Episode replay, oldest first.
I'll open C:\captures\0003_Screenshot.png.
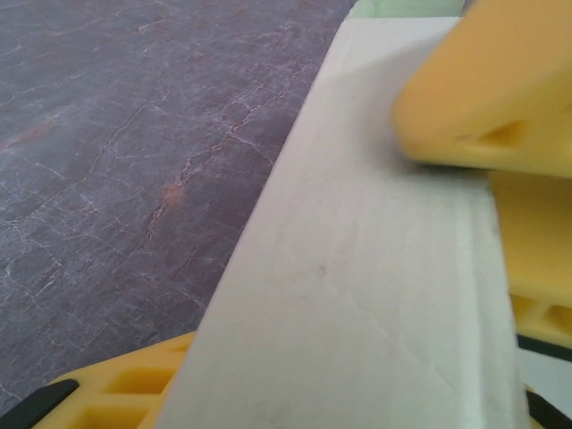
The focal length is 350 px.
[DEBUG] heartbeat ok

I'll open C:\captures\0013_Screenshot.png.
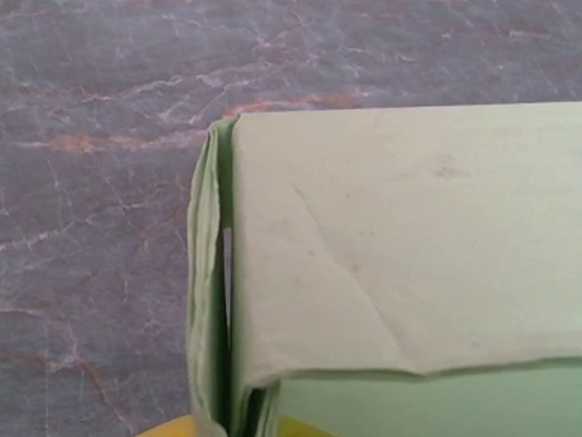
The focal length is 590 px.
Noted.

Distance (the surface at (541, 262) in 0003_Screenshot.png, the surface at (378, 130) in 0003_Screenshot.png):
4.3 cm
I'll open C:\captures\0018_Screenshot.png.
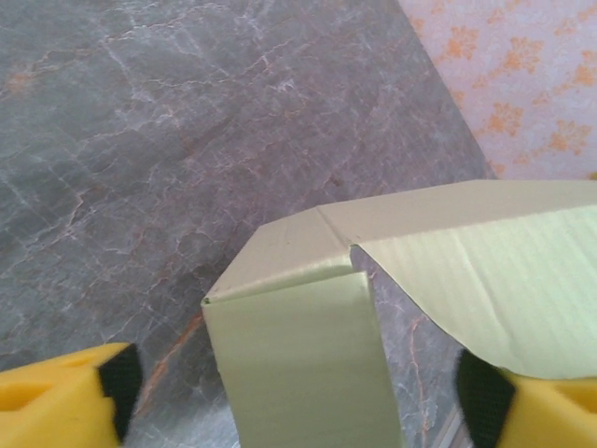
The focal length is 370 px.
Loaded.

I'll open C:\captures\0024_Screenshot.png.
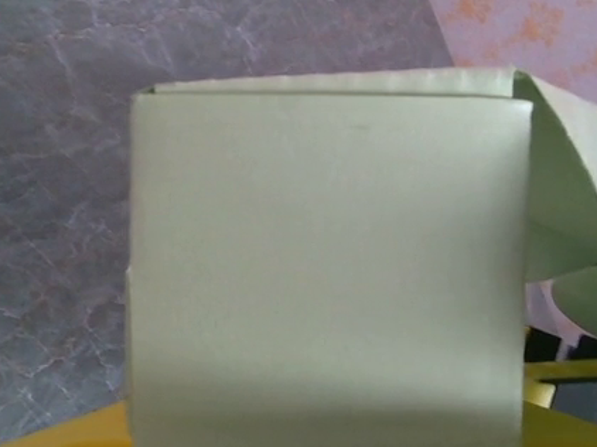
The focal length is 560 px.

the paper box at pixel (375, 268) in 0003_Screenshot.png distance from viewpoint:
5.5 cm
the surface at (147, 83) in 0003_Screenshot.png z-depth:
25.8 cm
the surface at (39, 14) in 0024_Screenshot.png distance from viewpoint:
29.1 cm
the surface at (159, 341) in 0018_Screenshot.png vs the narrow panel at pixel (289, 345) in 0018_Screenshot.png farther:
the surface at (159, 341) in 0018_Screenshot.png
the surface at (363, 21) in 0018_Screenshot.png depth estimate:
48.2 cm
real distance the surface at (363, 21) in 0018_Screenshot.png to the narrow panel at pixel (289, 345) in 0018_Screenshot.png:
50.4 cm
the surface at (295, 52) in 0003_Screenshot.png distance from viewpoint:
31.6 cm
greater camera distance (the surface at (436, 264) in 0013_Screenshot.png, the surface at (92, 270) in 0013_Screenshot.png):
the surface at (92, 270) in 0013_Screenshot.png
